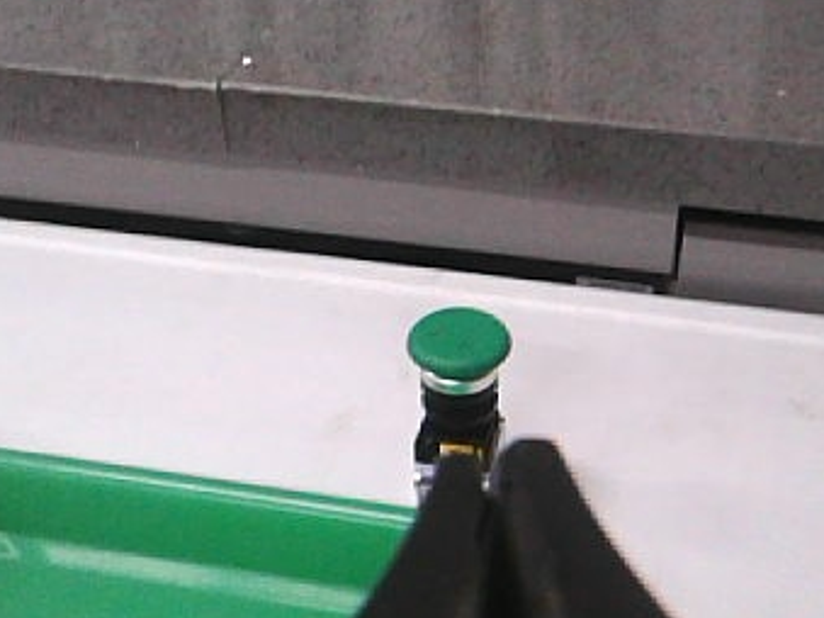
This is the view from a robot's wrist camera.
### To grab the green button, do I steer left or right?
left

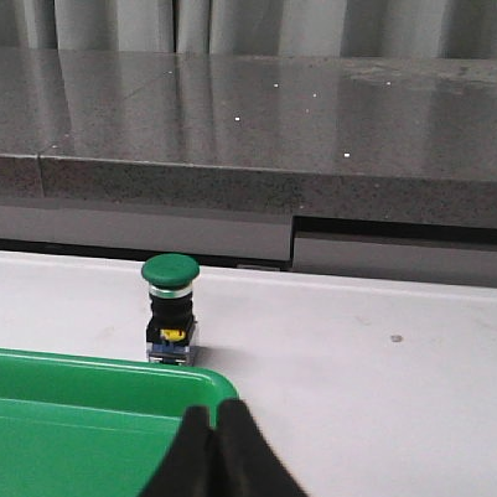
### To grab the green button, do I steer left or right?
left

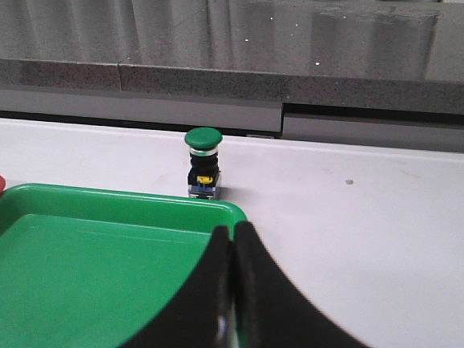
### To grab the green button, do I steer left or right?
left

